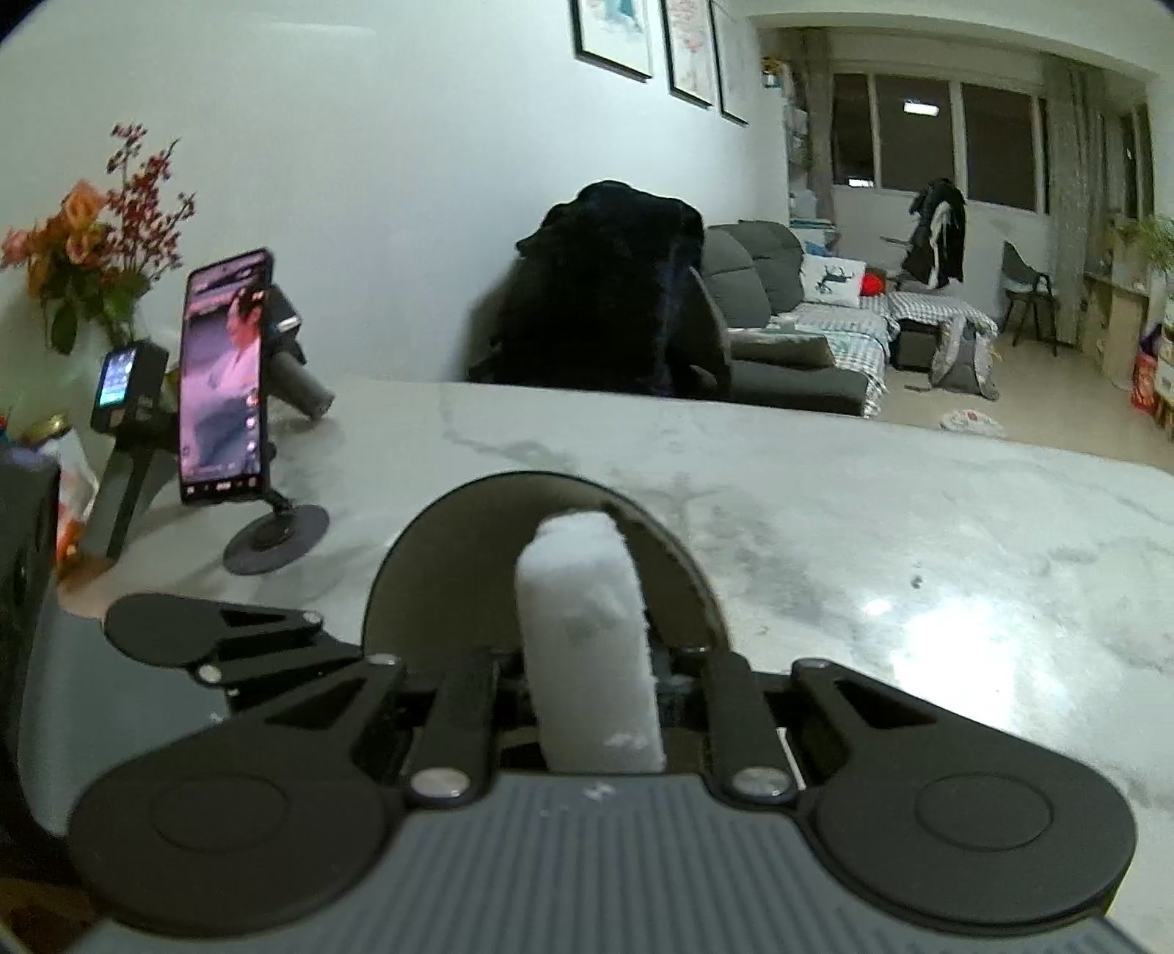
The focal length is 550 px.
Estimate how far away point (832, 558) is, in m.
0.286
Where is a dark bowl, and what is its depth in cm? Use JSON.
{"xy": [456, 573], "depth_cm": 16.1}
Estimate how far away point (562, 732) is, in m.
0.078
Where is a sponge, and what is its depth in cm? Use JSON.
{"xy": [588, 646], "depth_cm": 7.8}
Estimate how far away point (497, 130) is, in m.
1.111
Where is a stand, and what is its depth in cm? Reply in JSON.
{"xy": [276, 539], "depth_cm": 34.6}
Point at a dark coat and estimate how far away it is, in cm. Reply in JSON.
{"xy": [610, 294], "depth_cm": 103.2}
